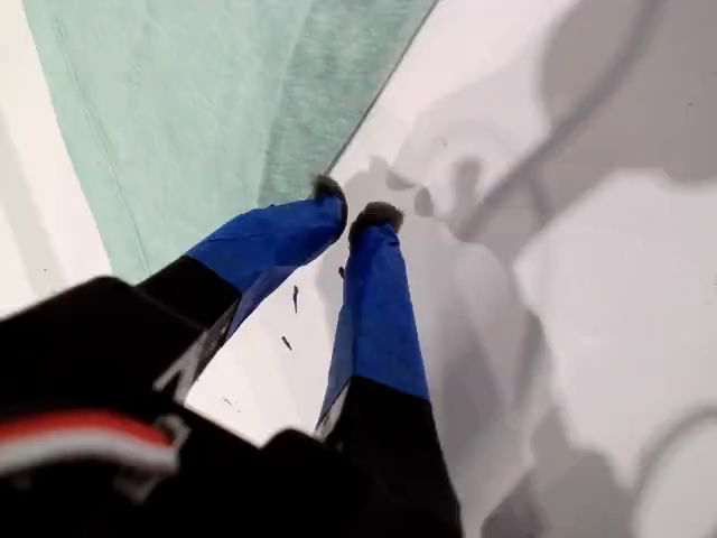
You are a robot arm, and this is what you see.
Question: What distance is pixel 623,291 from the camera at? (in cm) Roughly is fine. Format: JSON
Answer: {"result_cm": 16}

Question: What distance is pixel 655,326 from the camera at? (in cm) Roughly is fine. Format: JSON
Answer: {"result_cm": 16}

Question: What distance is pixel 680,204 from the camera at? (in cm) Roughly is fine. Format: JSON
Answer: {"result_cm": 14}

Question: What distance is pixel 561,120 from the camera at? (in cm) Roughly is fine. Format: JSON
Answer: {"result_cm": 15}

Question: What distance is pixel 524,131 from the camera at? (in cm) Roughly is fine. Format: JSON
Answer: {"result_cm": 16}

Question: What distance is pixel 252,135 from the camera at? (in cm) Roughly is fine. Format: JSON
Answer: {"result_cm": 20}

